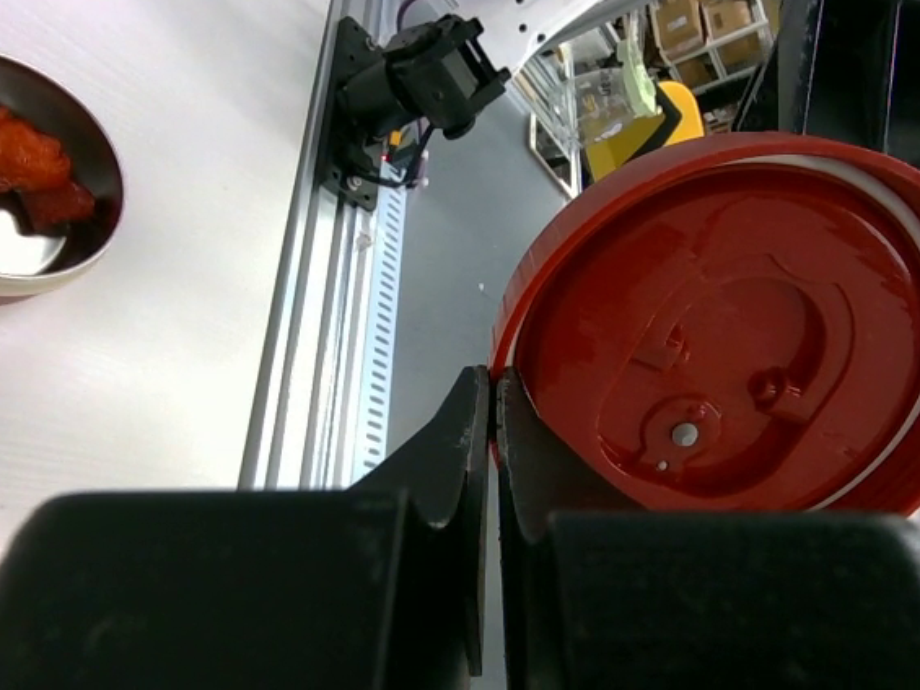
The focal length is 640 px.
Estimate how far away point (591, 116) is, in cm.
113.3
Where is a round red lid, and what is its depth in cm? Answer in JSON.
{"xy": [749, 324], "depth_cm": 14.7}
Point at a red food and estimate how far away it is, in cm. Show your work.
Pixel: (5, 155)
Edge pixels: (13, 116), (13, 189)
Size in the image = 189 - 116 = 73 px
Real size ≈ 3.4 cm
Depth = focal length × real size / size in the image = 640 × 3.4 / 73 = 29.8 cm
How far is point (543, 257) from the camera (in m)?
0.127
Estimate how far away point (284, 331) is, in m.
0.475
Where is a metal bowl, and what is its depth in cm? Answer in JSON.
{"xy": [5, 82], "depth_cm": 30.4}
